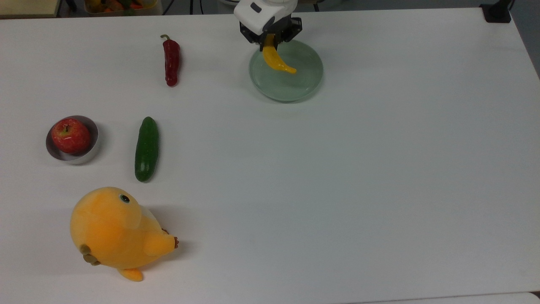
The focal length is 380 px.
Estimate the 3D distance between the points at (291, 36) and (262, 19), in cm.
17.4
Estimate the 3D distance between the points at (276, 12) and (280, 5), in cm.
1.5
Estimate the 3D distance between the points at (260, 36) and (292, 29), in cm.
7.1
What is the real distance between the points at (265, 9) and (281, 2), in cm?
3.1
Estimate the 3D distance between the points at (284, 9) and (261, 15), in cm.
4.6
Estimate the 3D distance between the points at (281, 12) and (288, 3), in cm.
2.0
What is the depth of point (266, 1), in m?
0.672
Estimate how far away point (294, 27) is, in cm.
81.4
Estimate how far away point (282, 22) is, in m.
0.742
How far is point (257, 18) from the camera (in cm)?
67.4
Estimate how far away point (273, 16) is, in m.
0.678
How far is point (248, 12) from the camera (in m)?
0.676
